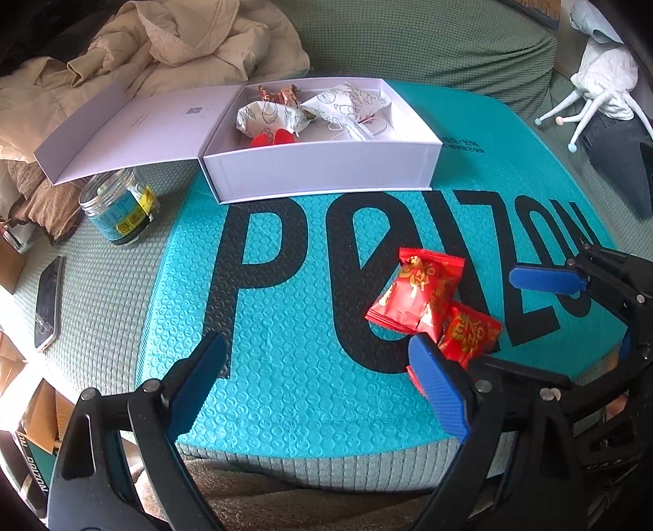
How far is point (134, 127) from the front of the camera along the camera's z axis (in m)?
0.224

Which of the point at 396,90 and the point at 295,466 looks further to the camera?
the point at 396,90

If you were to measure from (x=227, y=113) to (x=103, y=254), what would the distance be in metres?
0.232

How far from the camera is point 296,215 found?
9.14 inches

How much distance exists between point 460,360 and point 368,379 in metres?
0.061

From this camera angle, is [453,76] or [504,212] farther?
[453,76]

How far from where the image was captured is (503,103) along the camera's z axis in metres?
0.406

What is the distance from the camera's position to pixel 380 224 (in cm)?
22.2

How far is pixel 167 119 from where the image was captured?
233 millimetres

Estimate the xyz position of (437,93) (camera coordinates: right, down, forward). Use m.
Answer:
(0.260, -0.368, 0.413)

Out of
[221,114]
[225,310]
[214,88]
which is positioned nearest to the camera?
[225,310]

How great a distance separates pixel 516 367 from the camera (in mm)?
77

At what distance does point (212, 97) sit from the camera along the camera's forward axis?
273mm

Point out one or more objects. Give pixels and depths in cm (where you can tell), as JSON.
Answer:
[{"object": "open white box", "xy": [322, 167], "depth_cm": 21.8}, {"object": "teal bubble mailer", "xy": [286, 327], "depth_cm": 17.3}, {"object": "phone", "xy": [49, 302]}, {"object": "beige jacket", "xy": [163, 48]}, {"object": "clear jar", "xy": [117, 208]}, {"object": "white toy", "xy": [600, 77]}]

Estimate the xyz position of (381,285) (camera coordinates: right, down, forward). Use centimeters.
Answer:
(4.9, 1.8, 18.9)

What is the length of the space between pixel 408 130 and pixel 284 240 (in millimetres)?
208

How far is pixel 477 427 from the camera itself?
1.91 inches

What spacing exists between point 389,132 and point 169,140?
282 millimetres
